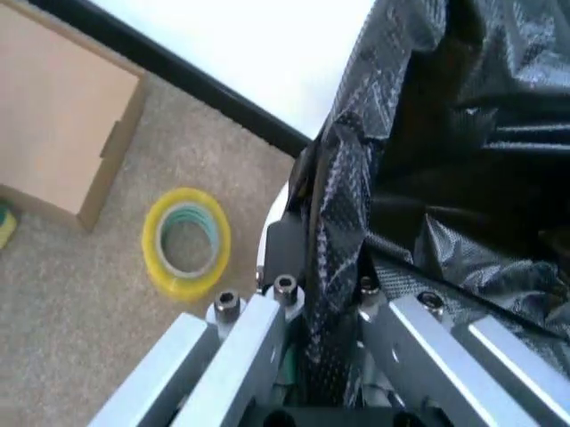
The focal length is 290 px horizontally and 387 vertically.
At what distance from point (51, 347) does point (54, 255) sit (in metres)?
0.086

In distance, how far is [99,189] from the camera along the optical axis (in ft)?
1.300

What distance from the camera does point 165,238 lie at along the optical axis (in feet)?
1.425

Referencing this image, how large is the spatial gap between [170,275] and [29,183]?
18.3 centimetres

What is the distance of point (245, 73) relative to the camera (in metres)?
0.484

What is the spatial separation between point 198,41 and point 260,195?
21.5cm

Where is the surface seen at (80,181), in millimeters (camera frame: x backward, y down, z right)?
(-369, -34, -257)

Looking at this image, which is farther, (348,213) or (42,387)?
(42,387)

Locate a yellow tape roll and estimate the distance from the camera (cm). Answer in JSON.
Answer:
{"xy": [185, 241], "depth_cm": 44.9}

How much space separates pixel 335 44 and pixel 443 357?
40.9 cm

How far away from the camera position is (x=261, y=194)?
0.532 meters

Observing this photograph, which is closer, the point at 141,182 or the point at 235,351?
the point at 235,351

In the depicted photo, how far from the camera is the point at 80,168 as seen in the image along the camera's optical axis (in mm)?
373

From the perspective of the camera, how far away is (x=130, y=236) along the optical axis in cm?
41.9

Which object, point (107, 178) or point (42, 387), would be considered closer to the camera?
point (42, 387)

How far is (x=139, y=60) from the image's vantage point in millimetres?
495

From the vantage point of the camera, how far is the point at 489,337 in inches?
2.92

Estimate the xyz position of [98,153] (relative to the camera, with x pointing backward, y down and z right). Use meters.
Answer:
(-0.387, -0.063, -0.246)
